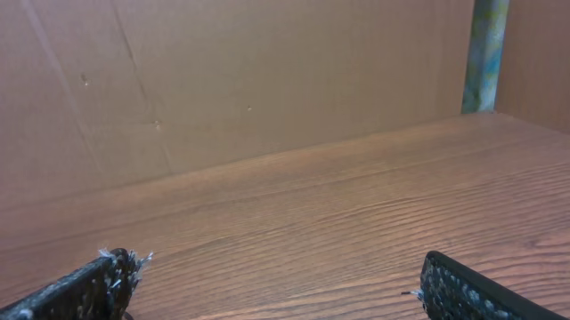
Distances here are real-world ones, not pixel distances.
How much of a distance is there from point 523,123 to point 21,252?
92.8cm

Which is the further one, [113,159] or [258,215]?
[113,159]

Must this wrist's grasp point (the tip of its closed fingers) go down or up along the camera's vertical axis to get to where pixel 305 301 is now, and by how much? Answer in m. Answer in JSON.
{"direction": "down", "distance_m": 0.110}

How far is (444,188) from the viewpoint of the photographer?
0.421 metres

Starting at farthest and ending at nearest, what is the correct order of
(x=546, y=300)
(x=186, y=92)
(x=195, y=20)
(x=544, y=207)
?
(x=186, y=92), (x=195, y=20), (x=544, y=207), (x=546, y=300)

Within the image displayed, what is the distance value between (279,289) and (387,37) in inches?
20.02

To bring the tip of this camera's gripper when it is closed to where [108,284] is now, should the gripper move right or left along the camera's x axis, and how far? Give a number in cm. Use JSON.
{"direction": "left", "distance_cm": 4.7}

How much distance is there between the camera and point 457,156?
19.44 inches

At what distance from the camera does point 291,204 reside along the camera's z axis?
17.72 inches

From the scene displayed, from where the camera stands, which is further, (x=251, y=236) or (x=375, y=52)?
(x=375, y=52)

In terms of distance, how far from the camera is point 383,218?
0.385 meters

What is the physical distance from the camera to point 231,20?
526mm

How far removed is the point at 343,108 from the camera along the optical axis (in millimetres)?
620

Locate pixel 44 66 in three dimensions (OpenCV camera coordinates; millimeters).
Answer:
(-434, -168, 521)

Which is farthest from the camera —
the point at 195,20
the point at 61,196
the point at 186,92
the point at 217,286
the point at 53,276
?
the point at 61,196

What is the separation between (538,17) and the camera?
513 millimetres

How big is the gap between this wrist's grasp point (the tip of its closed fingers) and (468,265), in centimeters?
28.8

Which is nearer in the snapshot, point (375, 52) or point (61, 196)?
point (375, 52)

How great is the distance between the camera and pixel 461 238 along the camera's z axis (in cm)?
32.9

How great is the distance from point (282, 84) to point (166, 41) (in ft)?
0.752

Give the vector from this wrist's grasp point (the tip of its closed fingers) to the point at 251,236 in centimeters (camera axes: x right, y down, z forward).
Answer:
(-4.2, 7.3, 30.2)

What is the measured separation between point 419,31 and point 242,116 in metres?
0.393

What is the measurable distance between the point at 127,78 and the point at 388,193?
0.511 meters

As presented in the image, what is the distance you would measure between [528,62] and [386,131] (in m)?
0.285

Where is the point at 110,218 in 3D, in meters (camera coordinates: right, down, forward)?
(-0.303, 0.106, 0.507)

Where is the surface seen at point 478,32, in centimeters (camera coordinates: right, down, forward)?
(40.4, -26.0, 59.0)

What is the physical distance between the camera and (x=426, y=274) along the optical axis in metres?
0.094
